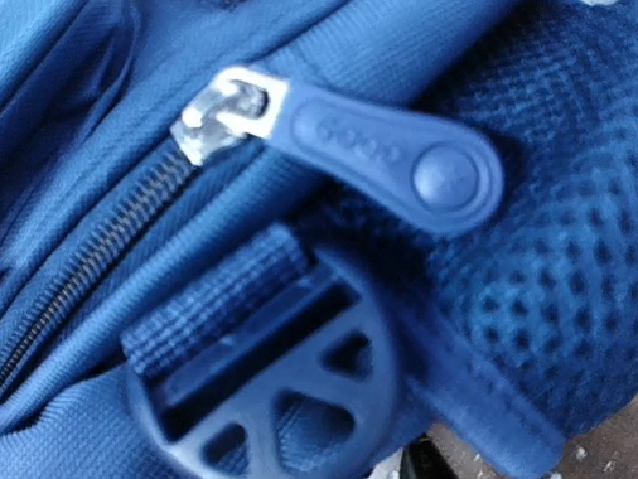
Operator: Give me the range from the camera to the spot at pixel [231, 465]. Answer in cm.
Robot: 4.8 cm
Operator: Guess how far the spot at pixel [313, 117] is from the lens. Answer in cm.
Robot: 5.4 cm
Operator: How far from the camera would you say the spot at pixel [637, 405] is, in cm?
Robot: 9.2 cm
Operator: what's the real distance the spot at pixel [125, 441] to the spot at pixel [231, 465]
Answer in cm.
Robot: 1.8 cm
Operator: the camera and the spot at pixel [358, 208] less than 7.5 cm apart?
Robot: Yes
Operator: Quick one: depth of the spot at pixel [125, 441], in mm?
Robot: 54 mm
